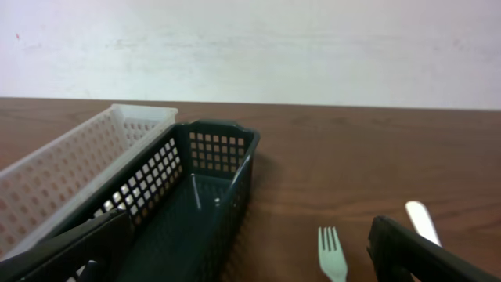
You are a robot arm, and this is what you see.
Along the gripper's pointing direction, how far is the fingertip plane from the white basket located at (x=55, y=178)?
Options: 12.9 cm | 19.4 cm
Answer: 19.4 cm
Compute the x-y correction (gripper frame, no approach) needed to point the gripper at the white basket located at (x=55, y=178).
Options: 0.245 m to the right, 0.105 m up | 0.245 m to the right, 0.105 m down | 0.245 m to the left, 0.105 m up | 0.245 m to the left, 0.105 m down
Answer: 0.245 m to the left, 0.105 m down
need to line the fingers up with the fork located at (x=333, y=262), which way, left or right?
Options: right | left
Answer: right
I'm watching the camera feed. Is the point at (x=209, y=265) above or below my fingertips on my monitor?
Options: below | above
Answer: below
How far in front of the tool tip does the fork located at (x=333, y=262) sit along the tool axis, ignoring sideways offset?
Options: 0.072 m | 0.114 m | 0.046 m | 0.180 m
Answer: 0.114 m
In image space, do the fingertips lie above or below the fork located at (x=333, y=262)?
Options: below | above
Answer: above
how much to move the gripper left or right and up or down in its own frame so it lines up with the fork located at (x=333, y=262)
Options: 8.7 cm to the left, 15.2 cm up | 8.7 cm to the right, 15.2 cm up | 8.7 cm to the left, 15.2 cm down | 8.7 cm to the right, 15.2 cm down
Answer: 8.7 cm to the right, 15.2 cm down
